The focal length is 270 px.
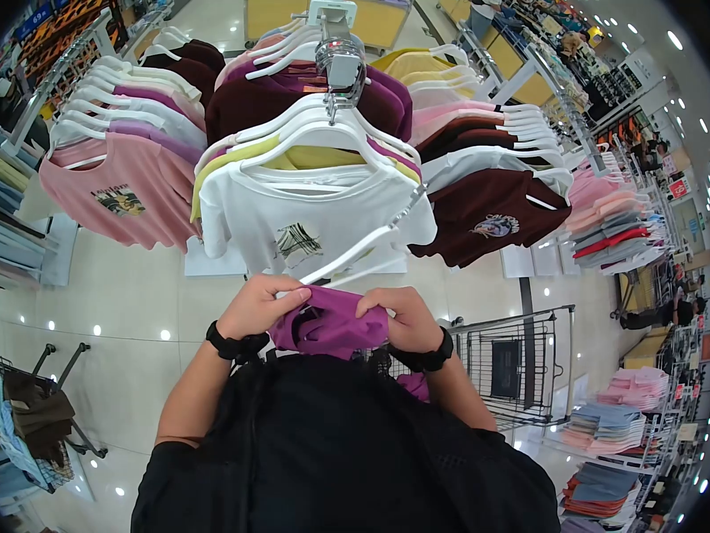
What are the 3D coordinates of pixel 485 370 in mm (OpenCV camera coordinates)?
(624, 487, 1120)

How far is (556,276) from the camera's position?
2077 millimetres

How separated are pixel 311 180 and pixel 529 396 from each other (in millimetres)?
2444

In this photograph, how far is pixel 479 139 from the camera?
1.762ft

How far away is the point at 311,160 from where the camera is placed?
1.308 feet

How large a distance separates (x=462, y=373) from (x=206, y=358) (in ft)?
1.227

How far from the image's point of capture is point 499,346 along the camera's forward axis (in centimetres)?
106.0

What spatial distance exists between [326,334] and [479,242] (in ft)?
2.269

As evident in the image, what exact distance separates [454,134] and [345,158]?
32.1 centimetres

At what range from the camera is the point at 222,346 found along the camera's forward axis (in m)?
0.338

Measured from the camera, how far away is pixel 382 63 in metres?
0.861

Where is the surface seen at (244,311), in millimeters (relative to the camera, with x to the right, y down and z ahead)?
(-148, 59, 341)

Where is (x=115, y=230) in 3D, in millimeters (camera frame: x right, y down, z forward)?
(-776, -125, 626)

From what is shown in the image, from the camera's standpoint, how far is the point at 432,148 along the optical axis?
0.617 m

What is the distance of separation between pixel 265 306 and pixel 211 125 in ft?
1.370

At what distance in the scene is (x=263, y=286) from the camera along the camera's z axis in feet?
1.140

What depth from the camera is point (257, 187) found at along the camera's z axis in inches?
15.44
